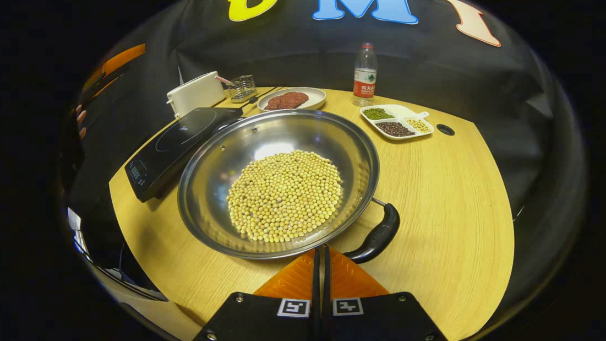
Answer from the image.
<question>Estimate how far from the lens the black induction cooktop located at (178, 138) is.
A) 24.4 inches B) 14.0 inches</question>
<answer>B</answer>
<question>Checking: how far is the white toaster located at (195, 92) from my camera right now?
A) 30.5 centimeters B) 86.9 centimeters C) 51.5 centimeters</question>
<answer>C</answer>
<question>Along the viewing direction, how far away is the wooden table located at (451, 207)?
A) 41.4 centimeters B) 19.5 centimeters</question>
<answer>B</answer>
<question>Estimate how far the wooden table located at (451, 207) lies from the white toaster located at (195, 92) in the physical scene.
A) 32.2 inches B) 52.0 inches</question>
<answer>A</answer>
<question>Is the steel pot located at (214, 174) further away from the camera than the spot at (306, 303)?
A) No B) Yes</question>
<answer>B</answer>
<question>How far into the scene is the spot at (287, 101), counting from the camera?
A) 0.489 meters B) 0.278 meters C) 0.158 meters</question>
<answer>A</answer>
